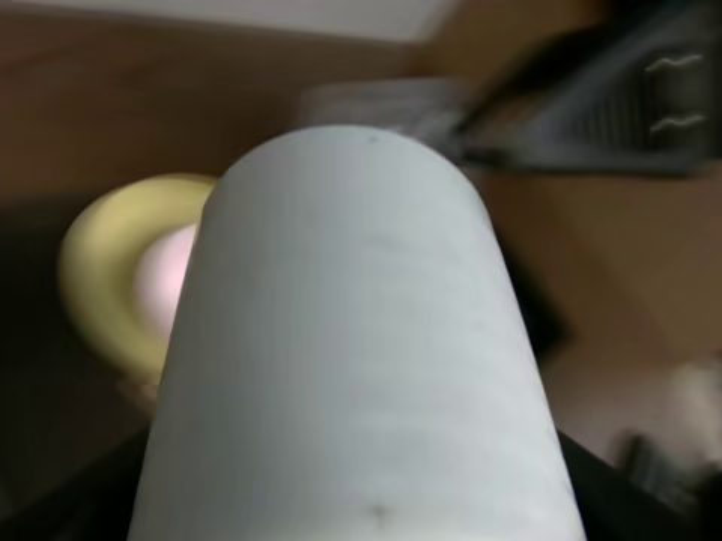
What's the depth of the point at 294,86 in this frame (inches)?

25.9

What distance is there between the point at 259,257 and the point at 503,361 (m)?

0.042

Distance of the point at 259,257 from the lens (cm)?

7.8

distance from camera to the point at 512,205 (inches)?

32.6

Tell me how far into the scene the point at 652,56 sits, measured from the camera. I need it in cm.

16.5

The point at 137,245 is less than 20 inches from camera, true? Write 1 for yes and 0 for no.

1

